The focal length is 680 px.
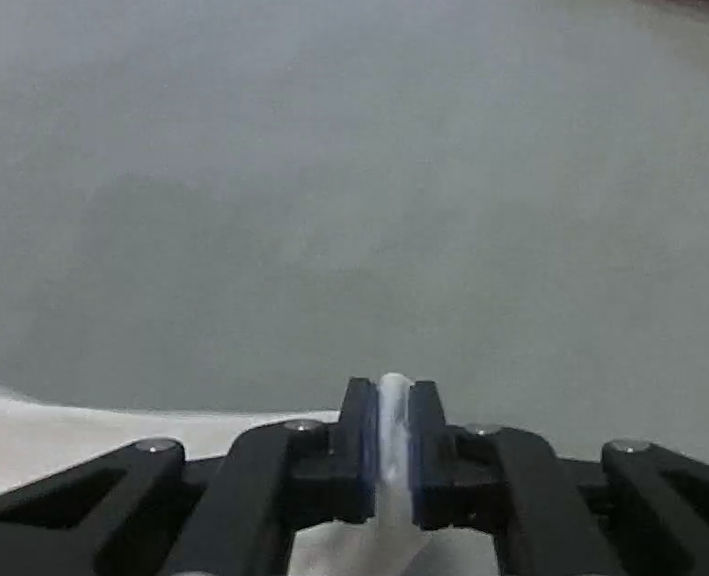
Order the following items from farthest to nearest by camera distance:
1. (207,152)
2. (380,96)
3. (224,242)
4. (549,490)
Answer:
(380,96) → (207,152) → (224,242) → (549,490)

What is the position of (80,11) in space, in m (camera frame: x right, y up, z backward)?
(-0.207, 0.201, -0.447)

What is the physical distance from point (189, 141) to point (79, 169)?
0.06 m

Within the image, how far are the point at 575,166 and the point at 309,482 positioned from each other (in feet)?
0.99

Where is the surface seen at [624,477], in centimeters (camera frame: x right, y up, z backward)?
(3.4, -2.5, -7.9)

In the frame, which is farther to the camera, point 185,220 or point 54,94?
point 54,94

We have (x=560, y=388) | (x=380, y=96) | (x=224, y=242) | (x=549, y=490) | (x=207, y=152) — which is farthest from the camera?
(x=380, y=96)

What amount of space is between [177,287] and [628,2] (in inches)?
22.39

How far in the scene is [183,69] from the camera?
0.39 m

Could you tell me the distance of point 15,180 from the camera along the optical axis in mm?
293

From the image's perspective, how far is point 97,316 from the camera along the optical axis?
240 millimetres

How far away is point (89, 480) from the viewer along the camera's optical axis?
3.18 inches

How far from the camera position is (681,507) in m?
0.07

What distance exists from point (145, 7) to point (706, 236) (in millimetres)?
408

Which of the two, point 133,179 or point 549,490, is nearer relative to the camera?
point 549,490

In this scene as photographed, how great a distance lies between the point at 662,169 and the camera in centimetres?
36.0

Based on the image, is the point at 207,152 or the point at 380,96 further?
the point at 380,96

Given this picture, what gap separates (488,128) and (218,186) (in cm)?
15.9

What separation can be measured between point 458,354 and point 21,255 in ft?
0.59

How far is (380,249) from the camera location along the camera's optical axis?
285mm

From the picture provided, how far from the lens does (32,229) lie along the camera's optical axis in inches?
10.58

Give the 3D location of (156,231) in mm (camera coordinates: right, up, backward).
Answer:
(-84, 23, -278)

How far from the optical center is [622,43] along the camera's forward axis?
0.51 meters
